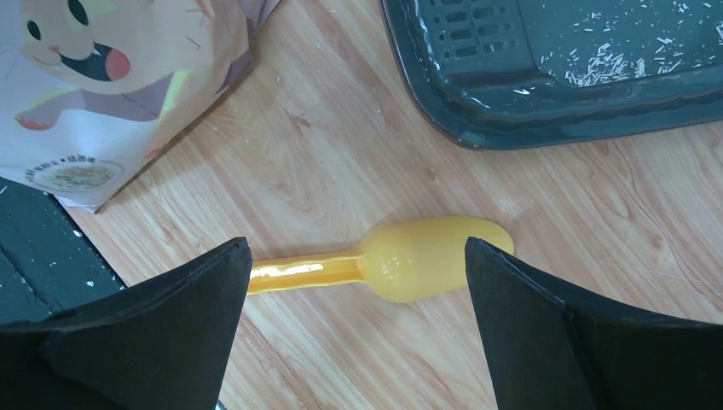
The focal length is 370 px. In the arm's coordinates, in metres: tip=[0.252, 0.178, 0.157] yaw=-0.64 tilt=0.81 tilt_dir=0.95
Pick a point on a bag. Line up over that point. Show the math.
Bag: at (118, 67)
Spot straight below the gripper: (357, 213)
Gap right in the image ≈ -0.128 m
Gap up in the image ≈ 0.090 m
Image right, in the arm's axes = (cos(yaw), sin(yaw)) = (cos(-0.64), sin(-0.64)) = (0.802, -0.597)
Image up, in the arm's axes = (-sin(yaw), cos(yaw)) = (0.597, 0.802)
Move = gap right * image right + gap up * image up = -0.128 * (0.802, -0.597) + 0.090 * (0.597, 0.802) = (-0.049, 0.149) m
New position = tip + move = (0.252, 0.178) + (-0.049, 0.149) = (0.203, 0.327) m
Length of the move = sqrt((-0.049)^2 + 0.149^2) = 0.157 m
Lined up already (within 0.02 m)? 0.157 >= 0.02, so no
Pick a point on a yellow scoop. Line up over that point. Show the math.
Yellow scoop: at (405, 260)
Spot straight below the gripper: (357, 213)
Gap right in the image ≈ 0.034 m
Gap up in the image ≈ -0.029 m
Image right, in the arm's axes = (cos(yaw), sin(yaw)) = (cos(-0.64), sin(-0.64)) = (0.802, -0.597)
Image up, in the arm's axes = (-sin(yaw), cos(yaw)) = (0.597, 0.802)
Move = gap right * image right + gap up * image up = 0.034 * (0.802, -0.597) + (-0.029) * (0.597, 0.802) = (0.010, -0.044) m
New position = tip + move = (0.252, 0.178) + (0.010, -0.044) = (0.262, 0.134) m
Length of the move = sqrt(0.010^2 + (-0.044)^2) = 0.045 m
Lined up already (within 0.02 m)? 0.045 >= 0.02, so no
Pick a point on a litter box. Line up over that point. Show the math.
Litter box: at (533, 73)
Spot straight below the gripper: (357, 213)
Gap right in the image ≈ 0.101 m
Gap up in the image ≈ 0.084 m
Image right, in the arm's axes = (cos(yaw), sin(yaw)) = (cos(-0.64), sin(-0.64)) = (0.802, -0.597)
Image up, in the arm's axes = (-sin(yaw), cos(yaw)) = (0.597, 0.802)
Move = gap right * image right + gap up * image up = 0.101 * (0.802, -0.597) + 0.084 * (0.597, 0.802) = (0.131, 0.007) m
New position = tip + move = (0.252, 0.178) + (0.131, 0.007) = (0.383, 0.185) m
Length of the move = sqrt(0.131^2 + 0.007^2) = 0.131 m
Lined up already (within 0.02 m)? 0.131 >= 0.02, so no
